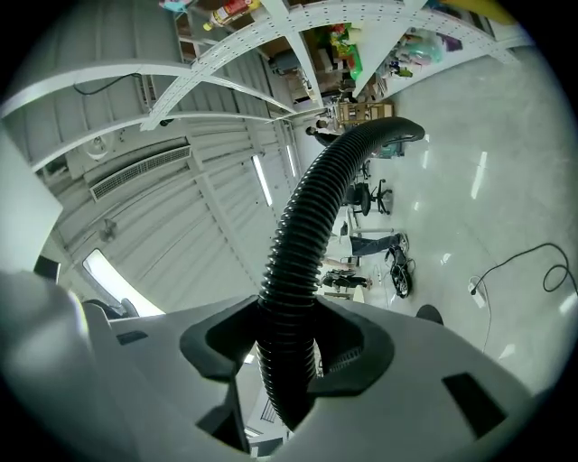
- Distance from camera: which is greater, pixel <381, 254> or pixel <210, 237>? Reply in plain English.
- That's pixel <381, 254>.
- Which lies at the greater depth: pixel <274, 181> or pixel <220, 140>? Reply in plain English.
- Pixel <274, 181> is more distant.
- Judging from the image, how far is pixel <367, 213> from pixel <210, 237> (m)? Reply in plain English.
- roughly 2.81 m
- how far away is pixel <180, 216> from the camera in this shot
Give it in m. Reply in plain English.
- Somewhere near 1.65 m.
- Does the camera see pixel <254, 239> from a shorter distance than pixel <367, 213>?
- no
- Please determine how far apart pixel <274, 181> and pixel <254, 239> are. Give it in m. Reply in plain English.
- Estimated: 2.19 m.
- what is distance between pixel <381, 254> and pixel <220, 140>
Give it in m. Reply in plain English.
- That's roughly 4.06 m.
